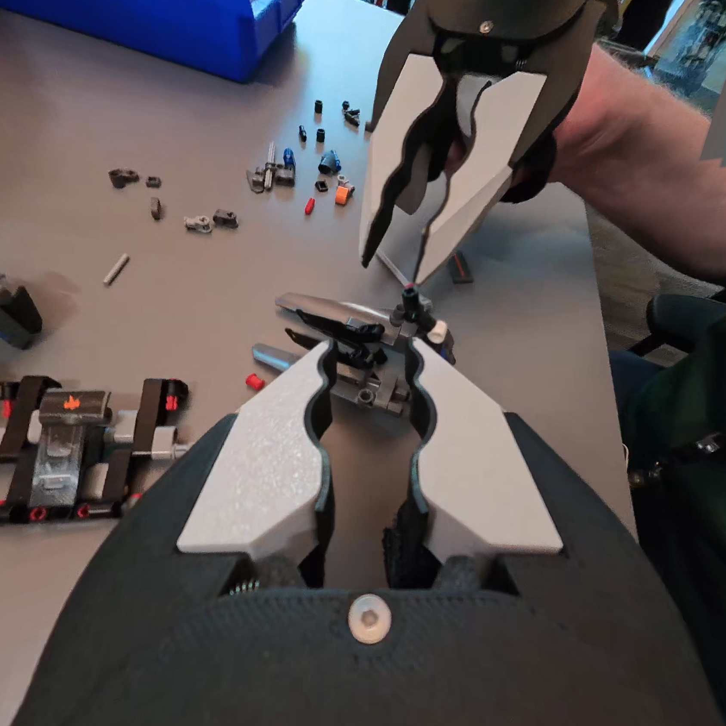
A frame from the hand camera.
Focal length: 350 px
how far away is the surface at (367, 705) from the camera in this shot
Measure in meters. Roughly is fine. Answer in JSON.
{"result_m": 0.04}

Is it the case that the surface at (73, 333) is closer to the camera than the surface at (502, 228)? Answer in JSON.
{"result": true}

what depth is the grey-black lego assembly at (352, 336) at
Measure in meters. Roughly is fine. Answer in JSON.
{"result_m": 0.19}

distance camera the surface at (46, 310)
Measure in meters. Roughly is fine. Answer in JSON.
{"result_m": 0.19}

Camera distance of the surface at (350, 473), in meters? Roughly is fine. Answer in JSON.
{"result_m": 0.18}

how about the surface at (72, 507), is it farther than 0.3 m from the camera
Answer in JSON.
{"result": false}

